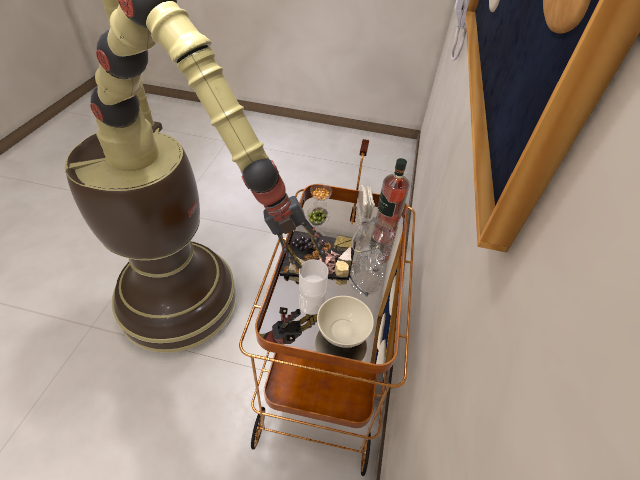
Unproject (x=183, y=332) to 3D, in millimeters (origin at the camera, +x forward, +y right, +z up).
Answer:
(1672, -580, -393)

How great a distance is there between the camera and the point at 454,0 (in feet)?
7.702

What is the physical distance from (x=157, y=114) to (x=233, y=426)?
249.7cm

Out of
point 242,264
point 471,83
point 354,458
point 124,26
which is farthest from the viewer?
point 242,264

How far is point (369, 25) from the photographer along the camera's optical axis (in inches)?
100.53

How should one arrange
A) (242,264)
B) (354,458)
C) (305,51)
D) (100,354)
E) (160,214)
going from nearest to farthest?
(160,214), (354,458), (100,354), (242,264), (305,51)

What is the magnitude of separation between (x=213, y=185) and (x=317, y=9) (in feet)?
4.363

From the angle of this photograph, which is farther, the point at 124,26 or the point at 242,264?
the point at 242,264

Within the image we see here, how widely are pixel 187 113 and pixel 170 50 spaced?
100.00 inches

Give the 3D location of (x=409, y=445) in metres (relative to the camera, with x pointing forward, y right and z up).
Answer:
(1.010, 0.230, -0.528)

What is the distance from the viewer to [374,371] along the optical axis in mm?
1015

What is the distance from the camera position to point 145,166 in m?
1.253

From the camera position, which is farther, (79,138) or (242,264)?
(79,138)

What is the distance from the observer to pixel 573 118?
17.10 inches

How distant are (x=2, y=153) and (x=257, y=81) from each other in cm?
181.8

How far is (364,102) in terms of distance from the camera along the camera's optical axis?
9.627 feet

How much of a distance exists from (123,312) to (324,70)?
6.920 ft

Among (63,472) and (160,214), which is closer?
(160,214)

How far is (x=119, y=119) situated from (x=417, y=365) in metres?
1.110

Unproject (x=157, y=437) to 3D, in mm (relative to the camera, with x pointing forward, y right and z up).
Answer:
(1513, -625, -760)

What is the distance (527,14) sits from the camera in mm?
695

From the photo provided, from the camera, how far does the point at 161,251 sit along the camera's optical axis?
140.1cm

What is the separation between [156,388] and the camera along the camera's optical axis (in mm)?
1640
